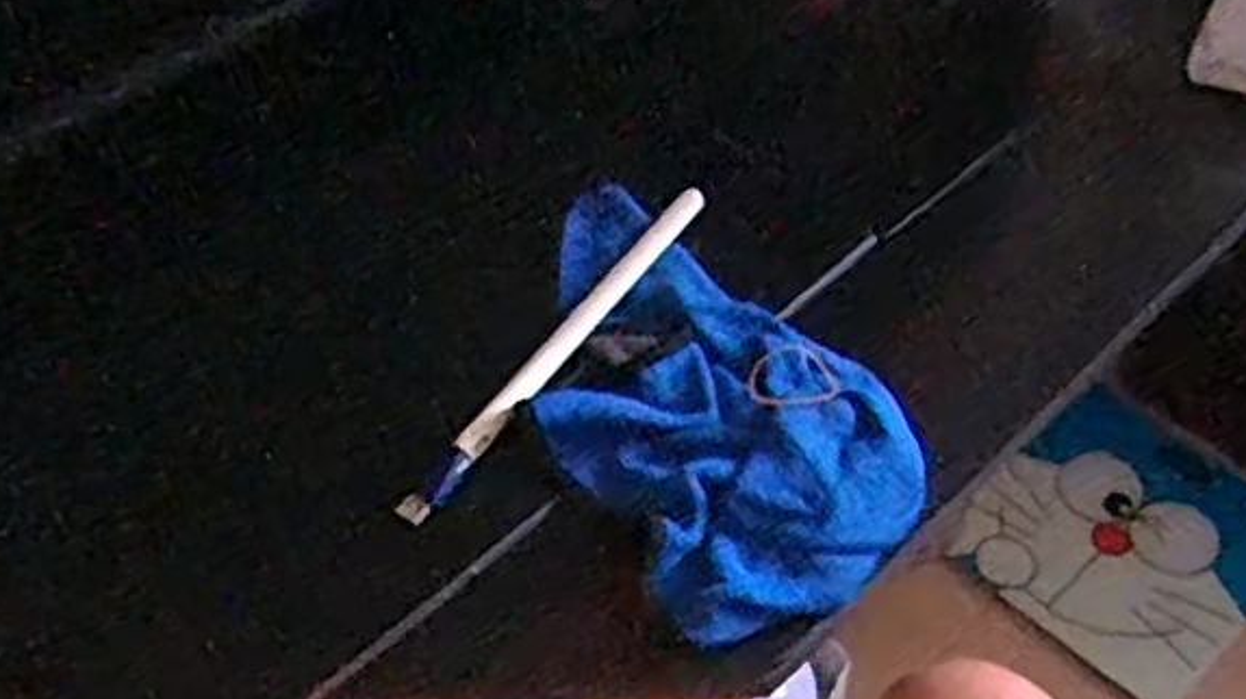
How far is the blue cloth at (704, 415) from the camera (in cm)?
59.5
